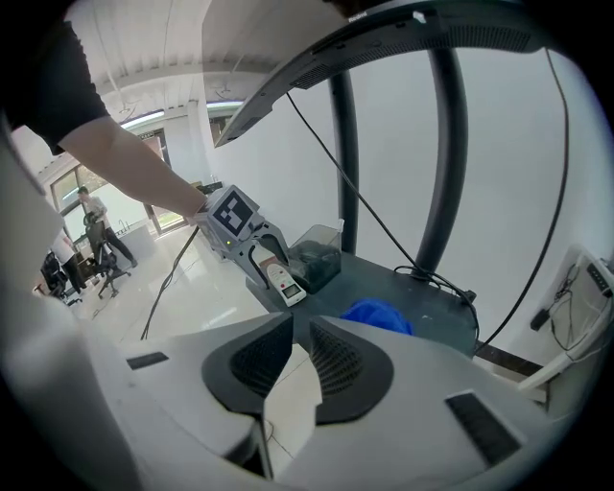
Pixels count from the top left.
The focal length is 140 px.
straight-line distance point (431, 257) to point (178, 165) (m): 4.014
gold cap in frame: NO
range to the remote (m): 0.283
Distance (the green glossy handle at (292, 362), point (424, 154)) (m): No green glossy handle visible
